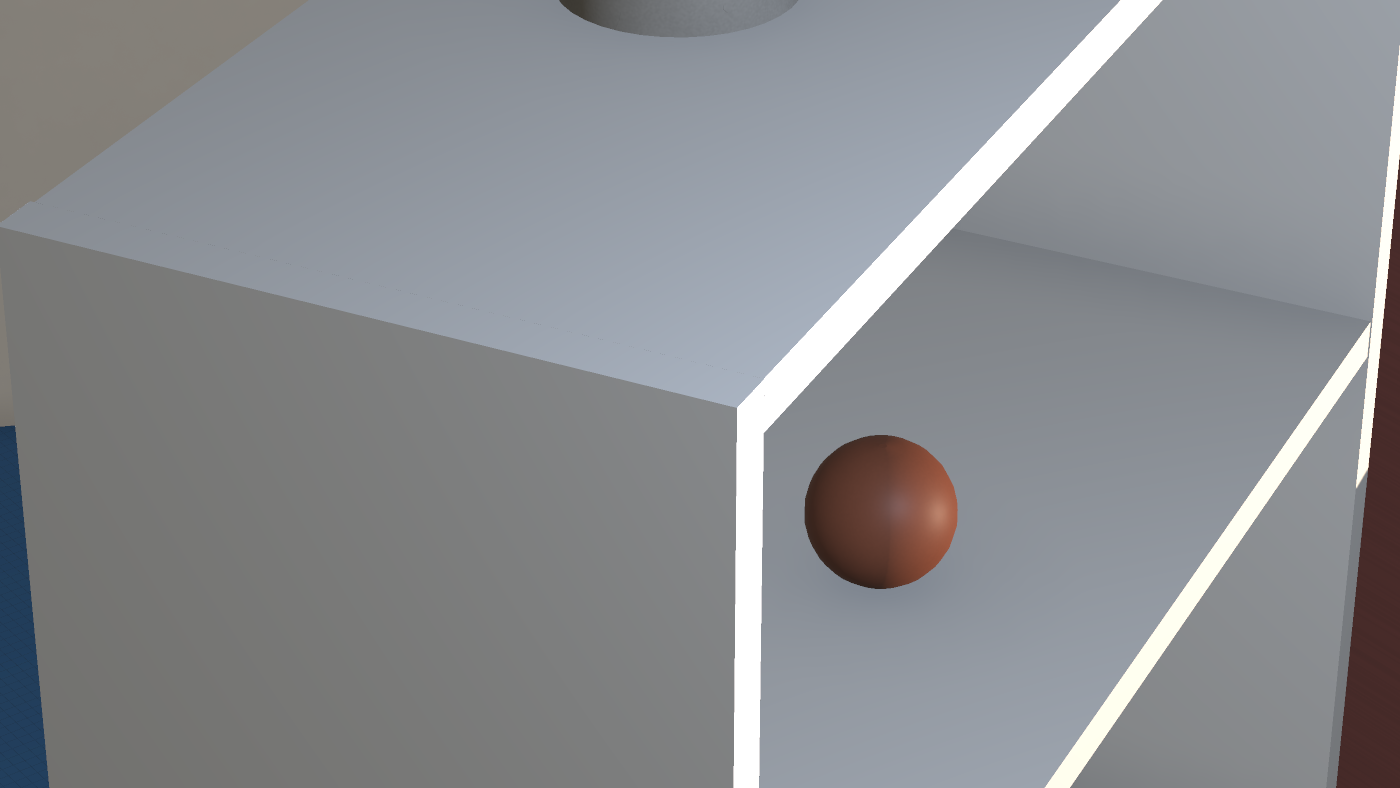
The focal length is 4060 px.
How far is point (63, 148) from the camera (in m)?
3.594
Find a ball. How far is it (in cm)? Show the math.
Pixel: (881, 512)
Endpoints: (881, 435), (881, 588)
Apparent size = 588 - 435 = 153 px
Real size ≈ 4.2 cm
Depth = focal length · real size / apparent size = 4060 · 4.2 / 153 = 111.5 cm
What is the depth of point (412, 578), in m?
0.855
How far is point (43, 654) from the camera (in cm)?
91.5
